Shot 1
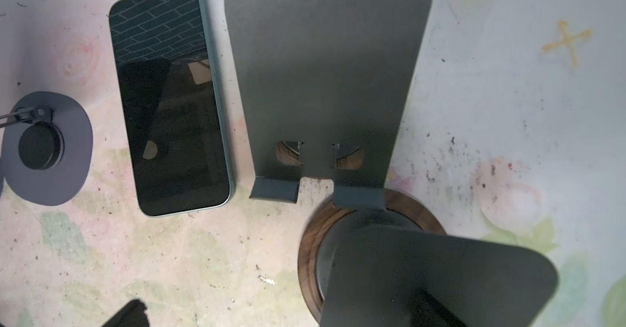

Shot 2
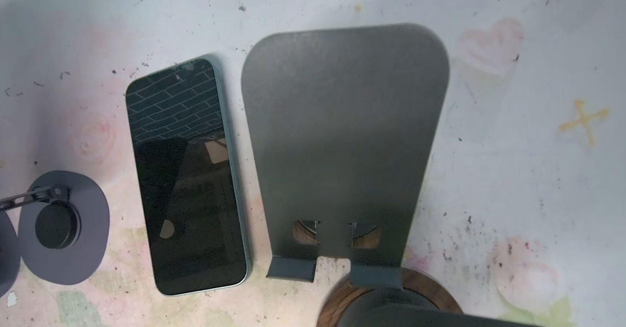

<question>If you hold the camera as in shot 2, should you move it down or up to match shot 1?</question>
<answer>down</answer>
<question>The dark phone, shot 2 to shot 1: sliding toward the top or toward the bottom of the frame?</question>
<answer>toward the top</answer>
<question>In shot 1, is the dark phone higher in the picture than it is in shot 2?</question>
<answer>yes</answer>
